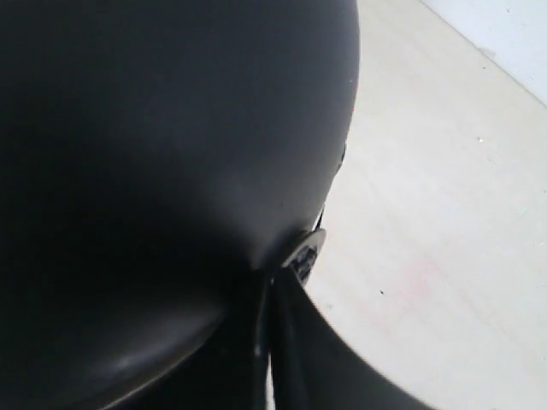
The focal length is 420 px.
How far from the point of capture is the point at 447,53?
0.510 metres

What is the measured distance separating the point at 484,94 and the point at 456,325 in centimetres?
26.4

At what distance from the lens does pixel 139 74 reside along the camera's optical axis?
8.4 centimetres

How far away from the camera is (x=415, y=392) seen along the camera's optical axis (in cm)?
39.9

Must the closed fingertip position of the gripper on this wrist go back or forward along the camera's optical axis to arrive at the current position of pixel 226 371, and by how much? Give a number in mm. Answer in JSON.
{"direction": "back", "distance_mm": 51}

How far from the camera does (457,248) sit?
0.441 meters

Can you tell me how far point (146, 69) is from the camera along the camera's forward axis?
8.5cm

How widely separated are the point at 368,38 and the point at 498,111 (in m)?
0.173

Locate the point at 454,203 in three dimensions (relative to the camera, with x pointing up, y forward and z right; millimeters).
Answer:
(-21, 454, 195)

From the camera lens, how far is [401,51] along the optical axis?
50.9 cm

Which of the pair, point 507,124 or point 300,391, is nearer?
point 300,391

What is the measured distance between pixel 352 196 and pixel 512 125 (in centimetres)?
20.5

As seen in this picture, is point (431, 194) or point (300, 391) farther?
point (431, 194)

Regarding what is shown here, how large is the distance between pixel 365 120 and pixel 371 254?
0.152m

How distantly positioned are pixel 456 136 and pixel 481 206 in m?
0.083

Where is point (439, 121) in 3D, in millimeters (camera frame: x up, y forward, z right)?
(71, 483, 191)

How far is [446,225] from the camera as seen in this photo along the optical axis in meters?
0.447

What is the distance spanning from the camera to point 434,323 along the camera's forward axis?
0.418 metres

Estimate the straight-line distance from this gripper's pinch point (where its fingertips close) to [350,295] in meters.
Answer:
0.324

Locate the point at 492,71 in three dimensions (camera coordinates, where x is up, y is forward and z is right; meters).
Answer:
(0.134, 0.505, 0.262)

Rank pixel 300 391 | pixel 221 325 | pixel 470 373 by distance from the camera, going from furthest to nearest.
pixel 470 373 > pixel 221 325 > pixel 300 391

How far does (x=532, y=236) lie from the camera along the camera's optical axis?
44.6 cm

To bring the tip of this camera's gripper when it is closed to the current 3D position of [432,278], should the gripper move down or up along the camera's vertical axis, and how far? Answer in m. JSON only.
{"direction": "down", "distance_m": 0.064}

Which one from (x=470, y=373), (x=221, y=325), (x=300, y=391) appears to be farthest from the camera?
(x=470, y=373)

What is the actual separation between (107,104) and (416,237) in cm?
41.1

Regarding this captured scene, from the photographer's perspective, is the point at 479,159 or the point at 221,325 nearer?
the point at 221,325

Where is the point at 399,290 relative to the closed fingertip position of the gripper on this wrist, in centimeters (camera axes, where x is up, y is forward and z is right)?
(-7.6, 30.6, 12.9)
